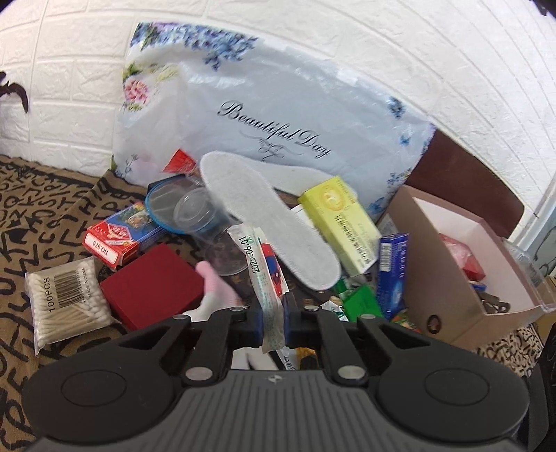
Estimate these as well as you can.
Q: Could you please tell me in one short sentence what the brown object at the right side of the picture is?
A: It is an open cardboard box with some items inside.
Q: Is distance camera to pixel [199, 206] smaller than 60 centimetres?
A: yes
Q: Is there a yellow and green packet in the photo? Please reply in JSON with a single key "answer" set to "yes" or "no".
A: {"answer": "yes"}
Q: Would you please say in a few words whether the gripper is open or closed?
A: Nearly closed
